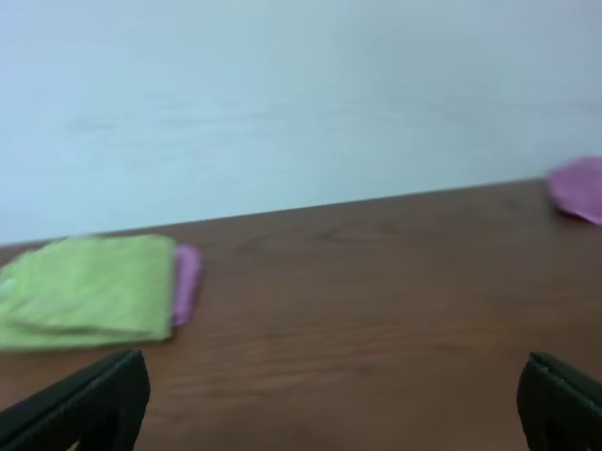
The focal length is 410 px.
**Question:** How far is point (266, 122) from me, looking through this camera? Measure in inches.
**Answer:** 24.8 inches.

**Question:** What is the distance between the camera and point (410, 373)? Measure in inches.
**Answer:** 14.0 inches.

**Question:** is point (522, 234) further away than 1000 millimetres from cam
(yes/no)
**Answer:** No.

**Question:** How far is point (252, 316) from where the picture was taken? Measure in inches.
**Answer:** 17.0 inches.

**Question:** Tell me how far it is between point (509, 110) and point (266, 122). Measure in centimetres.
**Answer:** 44.7 centimetres.

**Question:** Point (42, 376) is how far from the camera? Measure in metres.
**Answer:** 0.371 metres.

